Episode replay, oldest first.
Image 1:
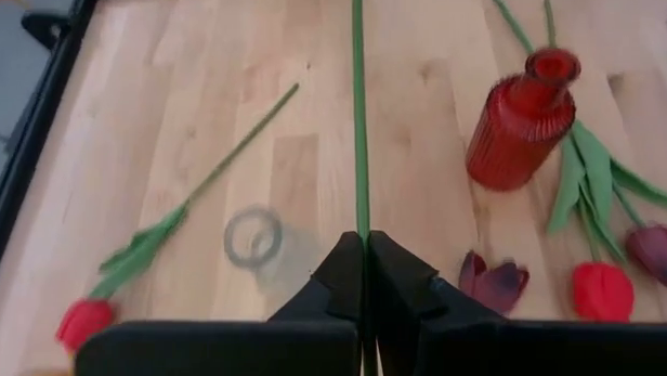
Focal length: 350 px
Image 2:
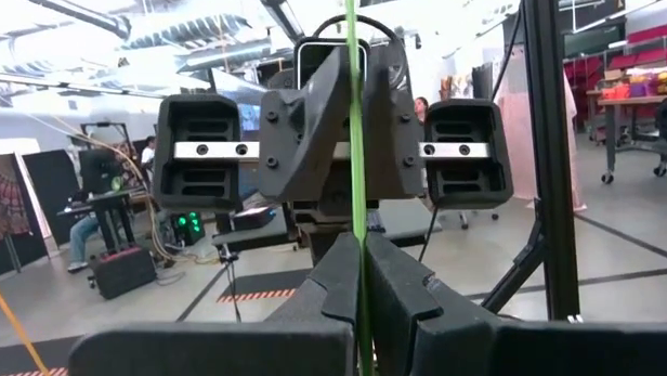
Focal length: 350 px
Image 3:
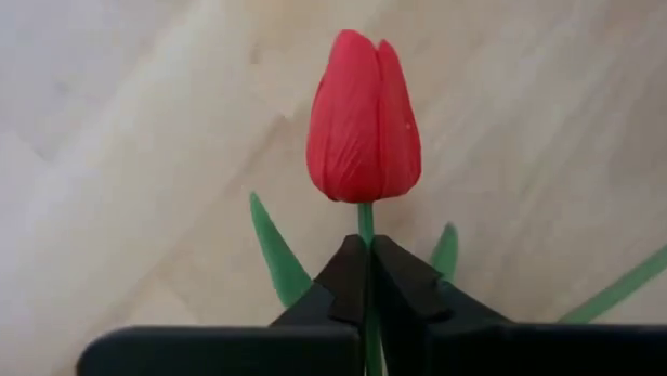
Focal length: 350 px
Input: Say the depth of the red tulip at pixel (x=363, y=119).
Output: approx. 9.3cm
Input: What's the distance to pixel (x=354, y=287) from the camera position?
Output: approx. 6.9cm
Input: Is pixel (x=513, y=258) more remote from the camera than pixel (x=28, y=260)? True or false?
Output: false
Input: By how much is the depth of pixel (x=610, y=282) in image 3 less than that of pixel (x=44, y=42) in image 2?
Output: 392.5cm
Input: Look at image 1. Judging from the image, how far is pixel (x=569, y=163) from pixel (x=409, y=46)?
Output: approx. 20.1cm
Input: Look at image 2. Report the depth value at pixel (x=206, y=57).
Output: approx. 495.2cm
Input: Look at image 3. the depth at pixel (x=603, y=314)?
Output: approx. 12.6cm
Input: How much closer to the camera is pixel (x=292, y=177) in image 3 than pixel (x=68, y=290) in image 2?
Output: 359.5cm
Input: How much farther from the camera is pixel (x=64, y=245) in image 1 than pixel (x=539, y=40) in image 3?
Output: 20.7cm
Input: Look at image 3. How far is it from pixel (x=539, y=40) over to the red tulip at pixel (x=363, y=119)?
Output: approx. 11.6cm
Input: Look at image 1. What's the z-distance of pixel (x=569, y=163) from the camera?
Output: approx. 29.6cm
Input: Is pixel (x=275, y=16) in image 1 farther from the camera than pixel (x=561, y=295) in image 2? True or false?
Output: false
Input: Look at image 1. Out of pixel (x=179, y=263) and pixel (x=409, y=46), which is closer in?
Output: pixel (x=179, y=263)
